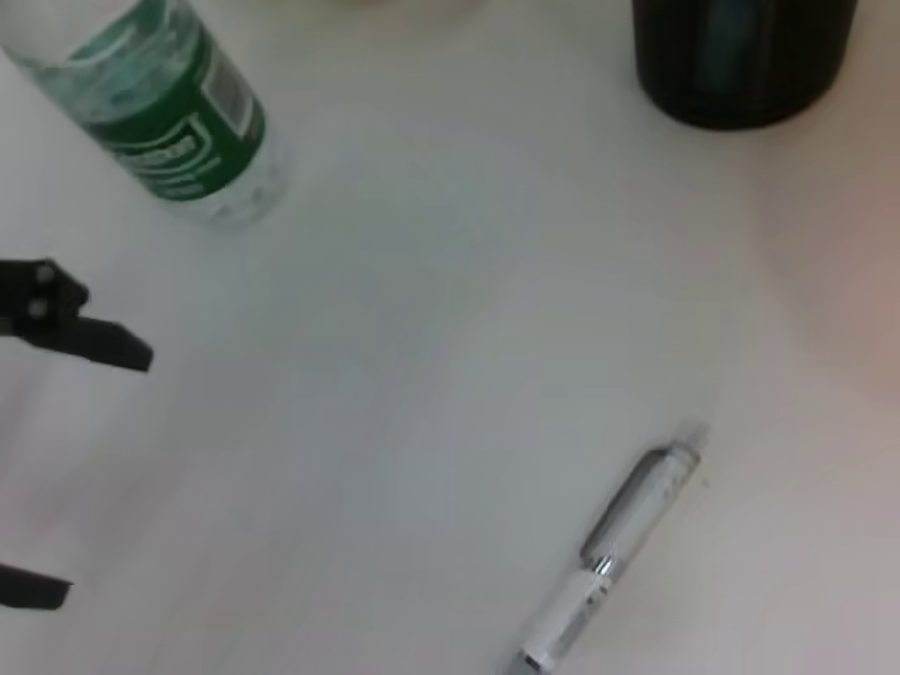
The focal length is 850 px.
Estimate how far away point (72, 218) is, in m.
0.398
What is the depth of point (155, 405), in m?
0.346
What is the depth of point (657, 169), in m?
0.330
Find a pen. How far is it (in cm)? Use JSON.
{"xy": [664, 470], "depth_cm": 27.6}
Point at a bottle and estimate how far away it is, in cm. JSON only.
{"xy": [138, 73], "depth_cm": 28.9}
